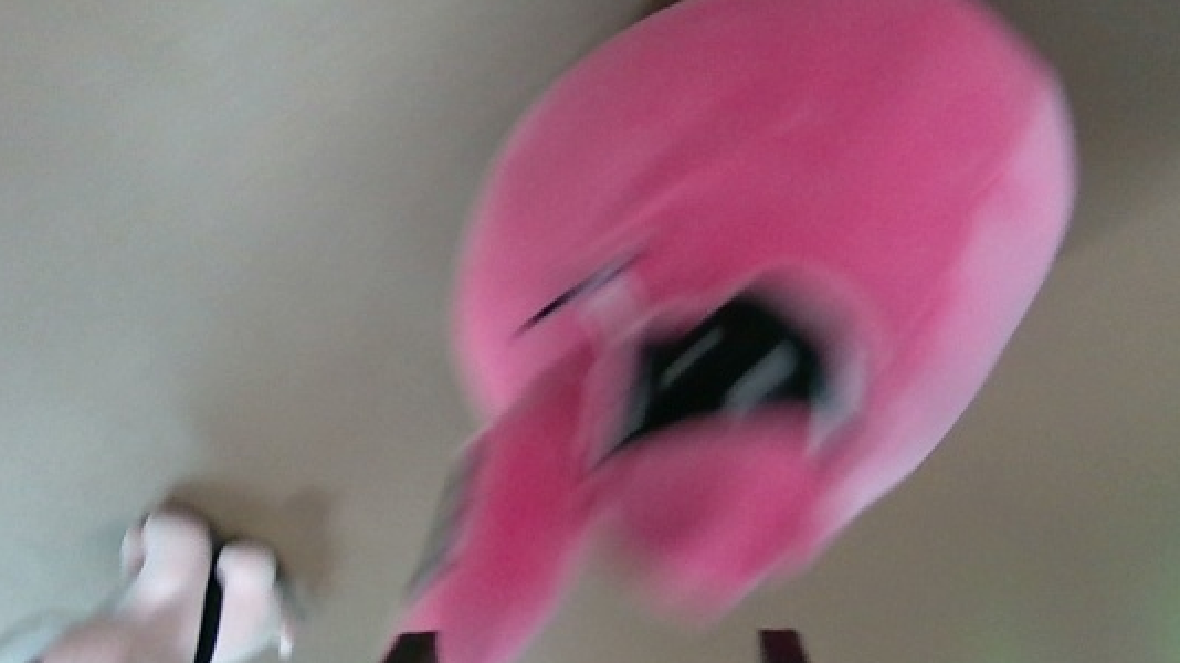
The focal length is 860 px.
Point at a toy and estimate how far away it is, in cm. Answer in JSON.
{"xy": [803, 195], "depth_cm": 18.6}
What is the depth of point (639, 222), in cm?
19.2
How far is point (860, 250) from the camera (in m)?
0.18
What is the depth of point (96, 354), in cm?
47.0
